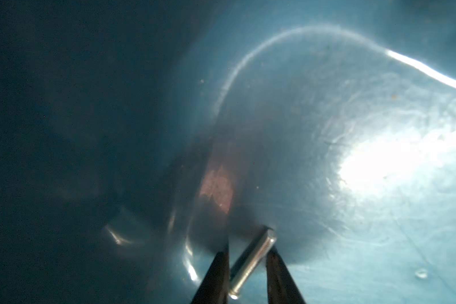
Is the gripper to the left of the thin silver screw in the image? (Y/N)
Y
